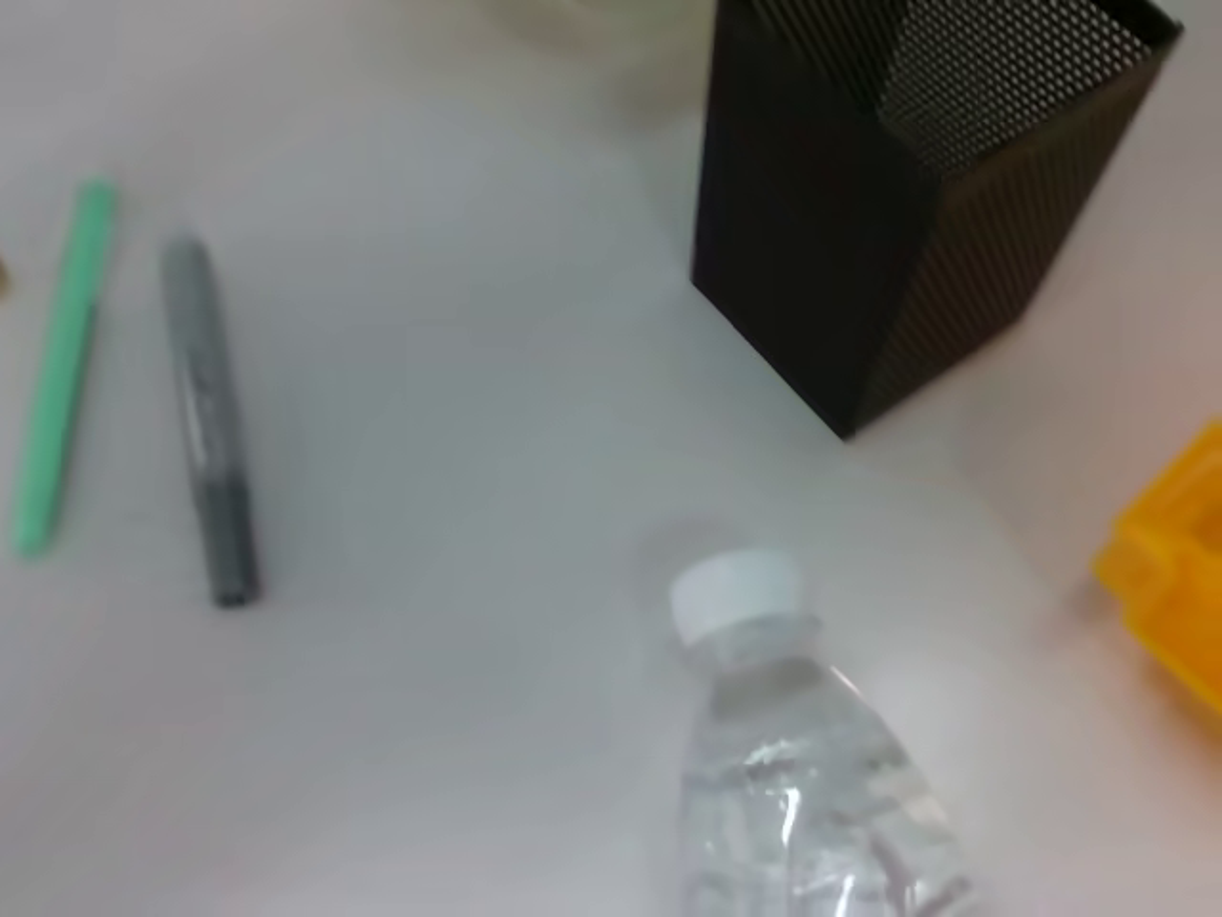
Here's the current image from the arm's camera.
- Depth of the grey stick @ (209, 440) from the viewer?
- 312 mm.
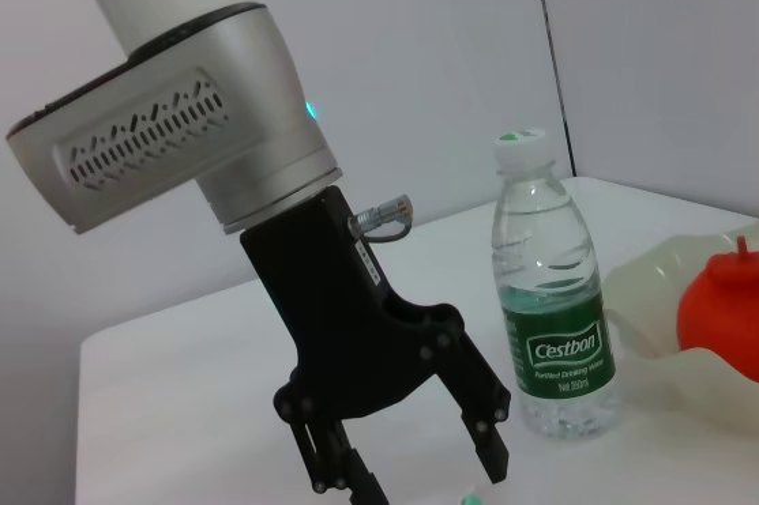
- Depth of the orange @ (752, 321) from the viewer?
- 479 mm.
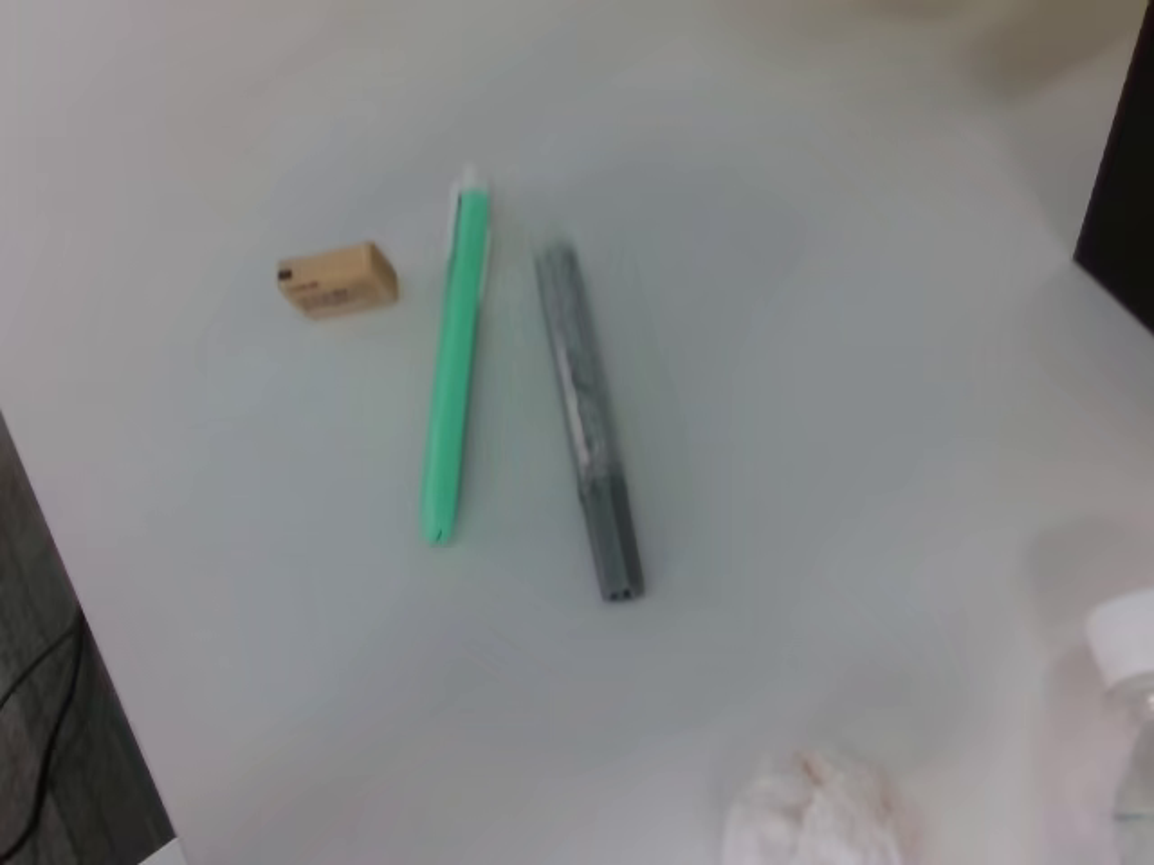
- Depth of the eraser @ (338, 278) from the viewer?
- 342 mm.
